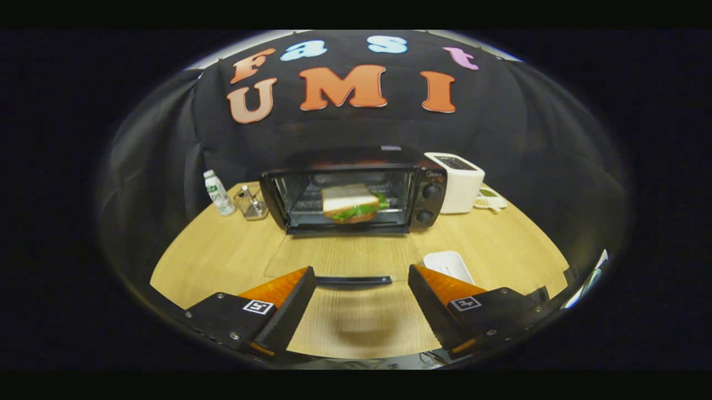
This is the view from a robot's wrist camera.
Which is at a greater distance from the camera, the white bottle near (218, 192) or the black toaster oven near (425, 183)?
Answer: the white bottle
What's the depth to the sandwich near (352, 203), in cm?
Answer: 34.1 cm
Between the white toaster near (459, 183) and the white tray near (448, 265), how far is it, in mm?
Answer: 230 mm
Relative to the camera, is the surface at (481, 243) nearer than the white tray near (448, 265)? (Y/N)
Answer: N
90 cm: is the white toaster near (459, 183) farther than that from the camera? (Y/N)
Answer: N
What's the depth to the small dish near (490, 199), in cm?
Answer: 49.3 cm
